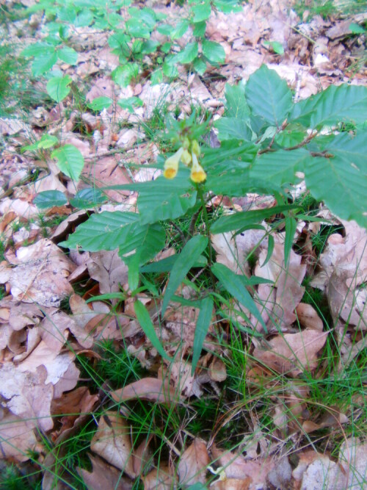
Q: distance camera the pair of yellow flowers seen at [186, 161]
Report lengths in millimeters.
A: 208 millimeters
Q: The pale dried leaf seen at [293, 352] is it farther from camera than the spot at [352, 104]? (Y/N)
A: Y
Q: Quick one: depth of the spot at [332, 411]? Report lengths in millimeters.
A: 281 millimeters
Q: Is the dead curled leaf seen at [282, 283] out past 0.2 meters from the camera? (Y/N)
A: Y
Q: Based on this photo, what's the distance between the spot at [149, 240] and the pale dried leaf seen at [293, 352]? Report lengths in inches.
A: 4.9 inches
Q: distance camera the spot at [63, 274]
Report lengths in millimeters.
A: 378 millimeters
